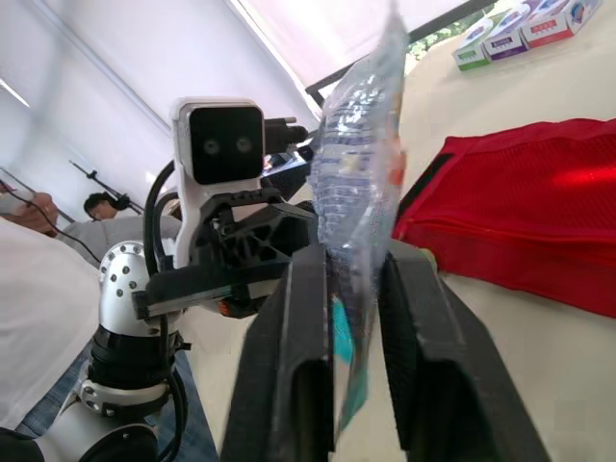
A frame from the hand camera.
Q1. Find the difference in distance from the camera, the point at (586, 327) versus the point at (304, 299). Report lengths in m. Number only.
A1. 0.149

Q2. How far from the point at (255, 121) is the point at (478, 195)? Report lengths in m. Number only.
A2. 0.233

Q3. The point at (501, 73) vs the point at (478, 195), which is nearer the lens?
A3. point at (478, 195)

